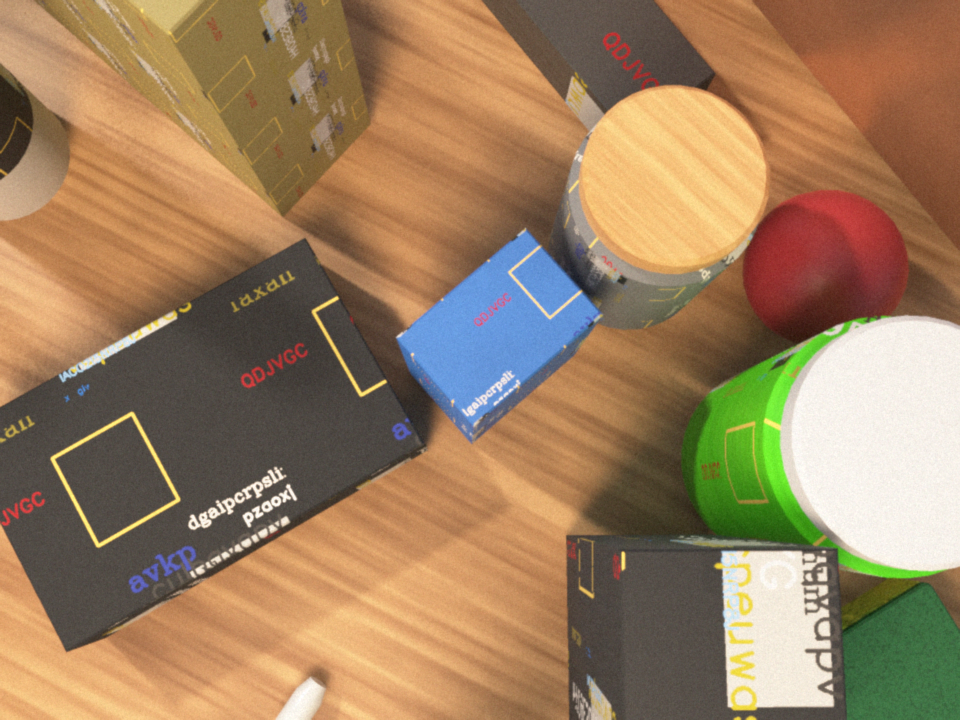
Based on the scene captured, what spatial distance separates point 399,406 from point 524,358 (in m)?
0.072

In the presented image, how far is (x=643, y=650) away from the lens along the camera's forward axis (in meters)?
0.286

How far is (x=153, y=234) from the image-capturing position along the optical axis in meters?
0.458

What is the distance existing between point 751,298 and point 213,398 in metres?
0.227

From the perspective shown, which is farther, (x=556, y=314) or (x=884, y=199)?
(x=884, y=199)

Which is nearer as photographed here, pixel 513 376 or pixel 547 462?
pixel 513 376

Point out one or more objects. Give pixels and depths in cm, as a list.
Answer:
- ball [824,264]: 39.5 cm
- box [498,335]: 35.4 cm

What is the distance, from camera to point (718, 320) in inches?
17.98

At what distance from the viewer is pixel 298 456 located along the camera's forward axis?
40.0 centimetres

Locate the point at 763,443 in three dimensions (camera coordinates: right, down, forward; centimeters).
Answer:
(9.0, 2.7, 32.0)

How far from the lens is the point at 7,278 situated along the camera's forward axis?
0.454 metres

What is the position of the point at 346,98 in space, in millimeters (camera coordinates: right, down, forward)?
(-56, -110, 421)

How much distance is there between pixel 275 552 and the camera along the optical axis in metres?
0.439

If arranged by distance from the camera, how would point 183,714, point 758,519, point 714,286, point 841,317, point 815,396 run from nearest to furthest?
point 815,396 < point 758,519 < point 841,317 < point 183,714 < point 714,286

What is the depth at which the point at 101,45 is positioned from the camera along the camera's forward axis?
42.3 centimetres

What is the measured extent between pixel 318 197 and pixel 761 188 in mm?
208

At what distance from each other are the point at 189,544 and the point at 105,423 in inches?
2.34

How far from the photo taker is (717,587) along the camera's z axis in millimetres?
288
